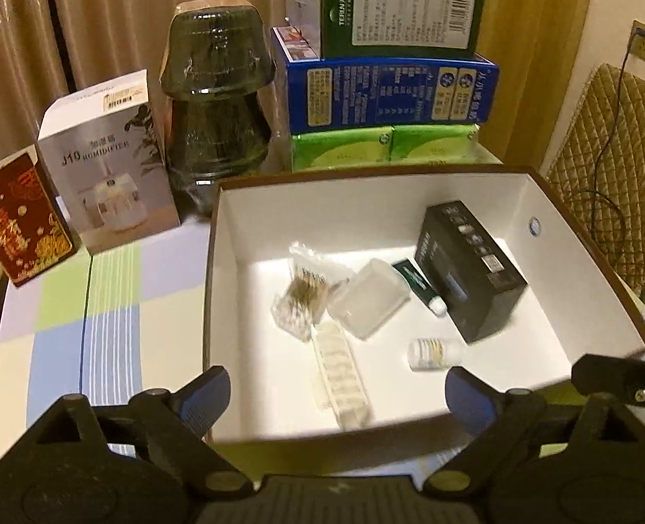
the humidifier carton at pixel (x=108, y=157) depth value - 36 cm
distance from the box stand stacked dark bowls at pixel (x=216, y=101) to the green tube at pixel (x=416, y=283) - 29 cm
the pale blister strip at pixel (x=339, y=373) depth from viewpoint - 33 cm
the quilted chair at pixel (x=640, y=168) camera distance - 63 cm
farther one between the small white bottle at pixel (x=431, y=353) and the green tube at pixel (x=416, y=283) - The green tube
